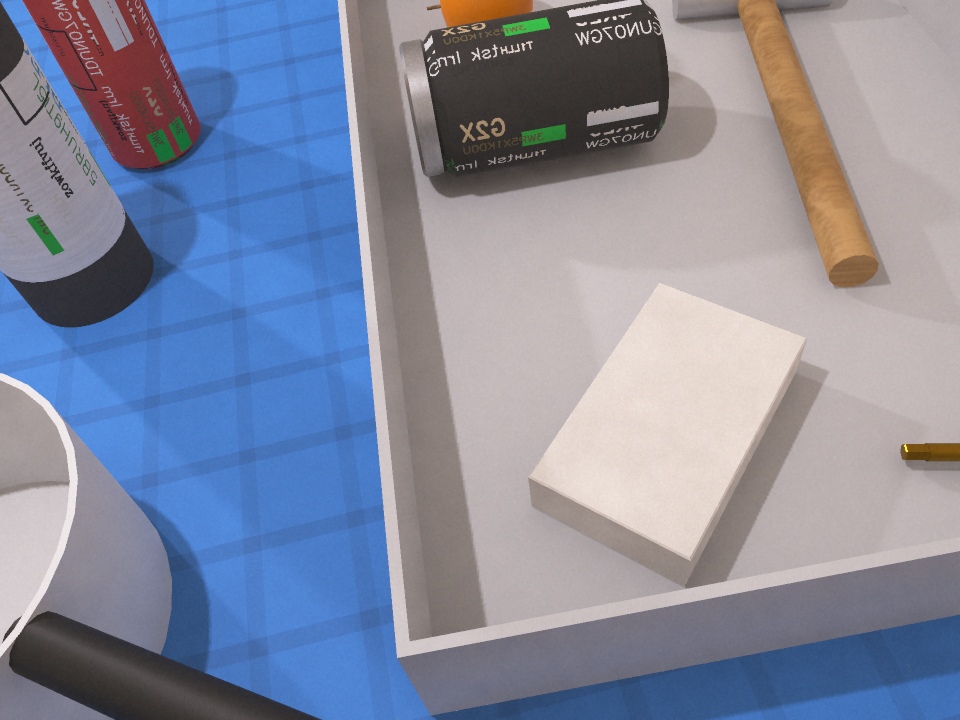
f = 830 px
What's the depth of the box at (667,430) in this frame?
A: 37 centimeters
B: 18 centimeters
A
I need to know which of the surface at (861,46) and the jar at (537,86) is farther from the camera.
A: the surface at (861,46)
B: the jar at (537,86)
A
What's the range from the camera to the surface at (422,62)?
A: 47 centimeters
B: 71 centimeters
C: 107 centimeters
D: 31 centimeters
A
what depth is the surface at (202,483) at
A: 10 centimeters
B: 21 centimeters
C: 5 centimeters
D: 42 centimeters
D
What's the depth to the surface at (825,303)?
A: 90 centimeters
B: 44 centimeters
B
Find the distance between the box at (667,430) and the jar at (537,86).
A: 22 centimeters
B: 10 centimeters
A
